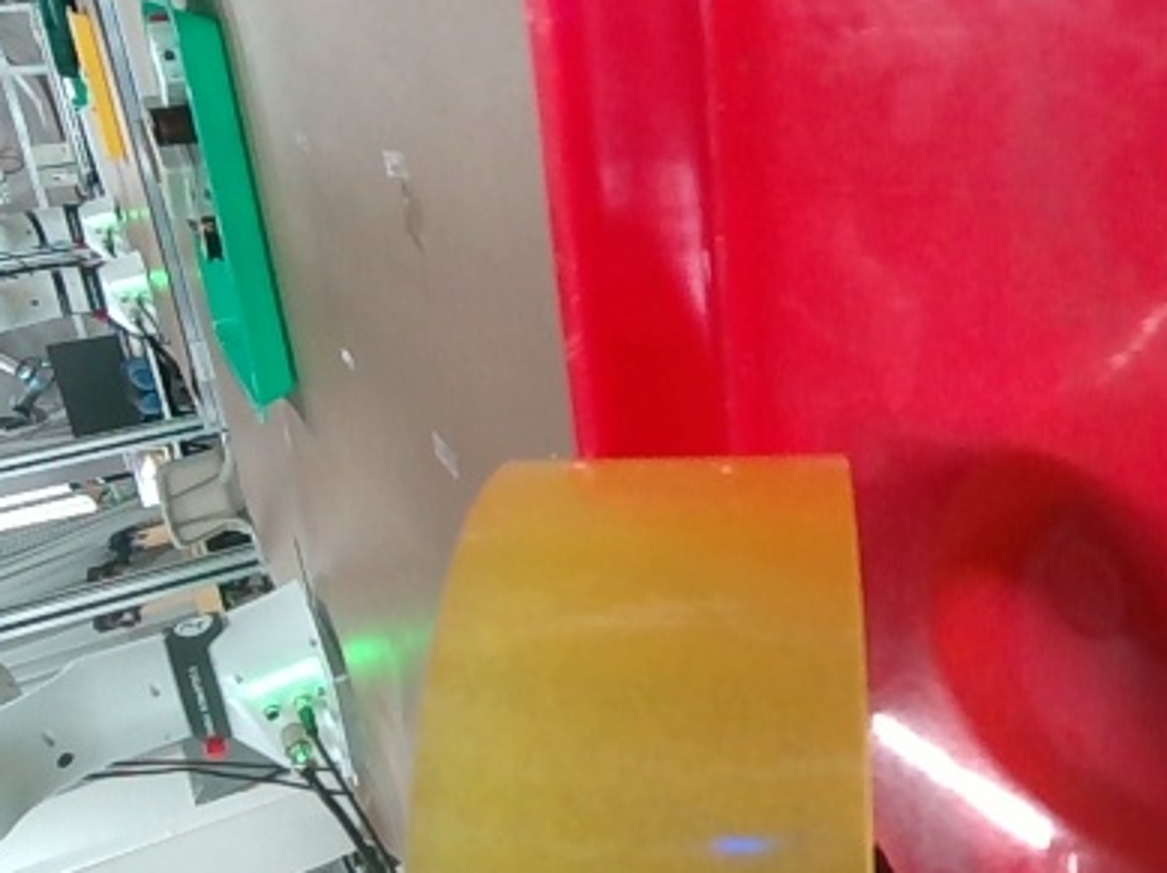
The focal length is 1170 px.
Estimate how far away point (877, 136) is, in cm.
19.5
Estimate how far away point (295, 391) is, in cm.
95.2
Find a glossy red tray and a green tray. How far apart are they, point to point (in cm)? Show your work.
Glossy red tray: at (1162, 154), depth ≈ 14.5 cm
Green tray: at (235, 262), depth ≈ 89.3 cm
Difference across the image ≈ 46.3 cm
Depth difference = 89.3 − 14.5 = 74.8 cm
Distance = √(difference across the image² + depth difference²) = √(46.3² + 74.8²) = 88.0 cm
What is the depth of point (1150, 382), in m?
0.156
